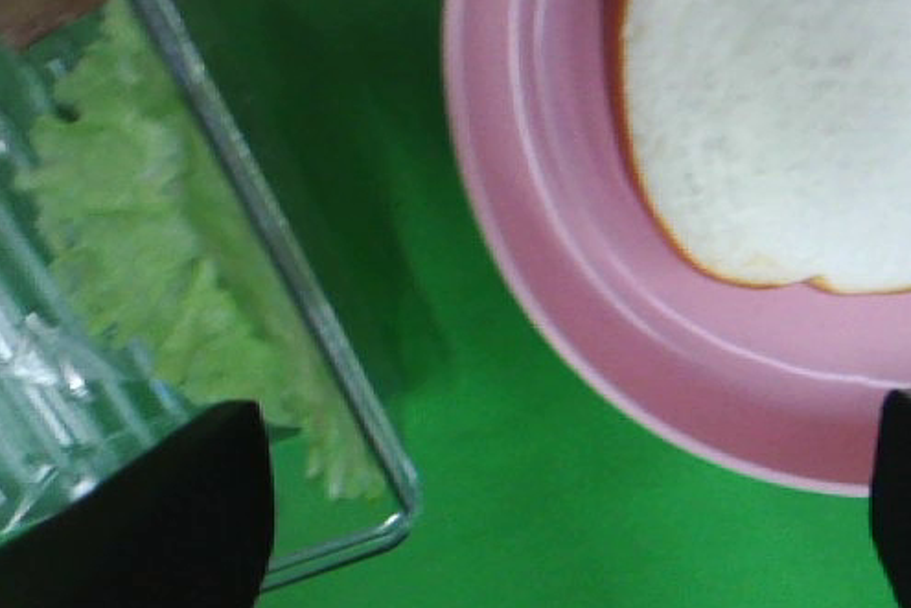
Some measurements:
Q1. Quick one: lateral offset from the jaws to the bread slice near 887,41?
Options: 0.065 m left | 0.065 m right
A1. 0.065 m right

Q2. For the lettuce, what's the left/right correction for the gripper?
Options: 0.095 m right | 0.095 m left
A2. 0.095 m left

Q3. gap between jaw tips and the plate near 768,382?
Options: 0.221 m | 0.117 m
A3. 0.117 m

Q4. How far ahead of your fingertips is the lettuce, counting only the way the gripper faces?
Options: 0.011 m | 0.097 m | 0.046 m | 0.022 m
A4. 0.097 m

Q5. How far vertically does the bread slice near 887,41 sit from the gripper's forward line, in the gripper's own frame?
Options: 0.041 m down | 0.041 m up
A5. 0.041 m up

